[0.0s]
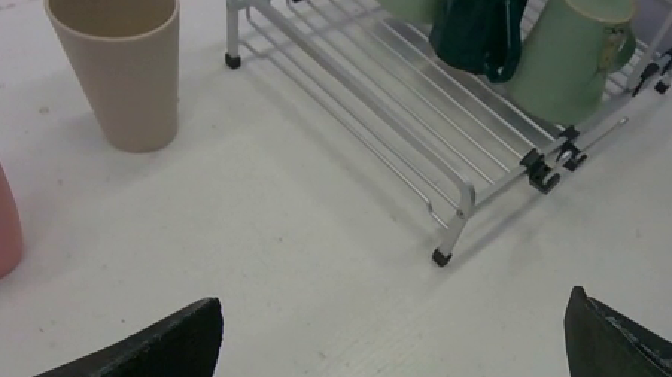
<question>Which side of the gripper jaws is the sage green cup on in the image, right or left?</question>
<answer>right</answer>
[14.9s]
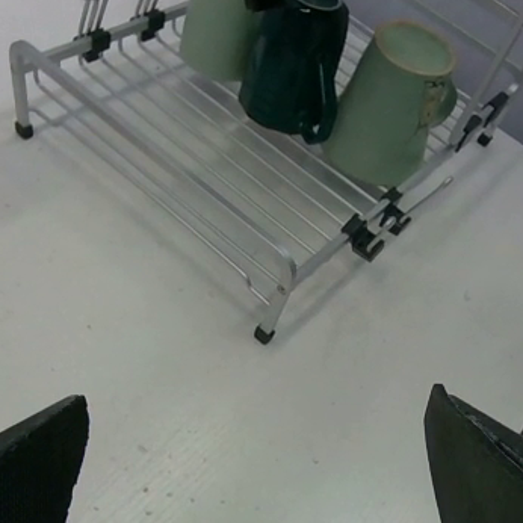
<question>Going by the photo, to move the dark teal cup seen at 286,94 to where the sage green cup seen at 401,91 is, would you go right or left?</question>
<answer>right</answer>
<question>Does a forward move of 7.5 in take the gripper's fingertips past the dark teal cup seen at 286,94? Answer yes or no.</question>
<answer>no</answer>
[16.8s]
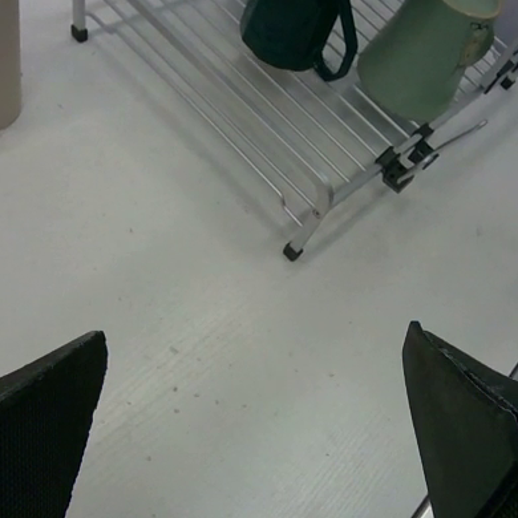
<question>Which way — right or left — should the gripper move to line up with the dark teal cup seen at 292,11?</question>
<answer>right</answer>
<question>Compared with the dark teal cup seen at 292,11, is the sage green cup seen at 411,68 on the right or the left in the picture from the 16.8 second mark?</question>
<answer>right</answer>
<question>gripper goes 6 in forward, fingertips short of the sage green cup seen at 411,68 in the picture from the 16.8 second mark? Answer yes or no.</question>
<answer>yes</answer>
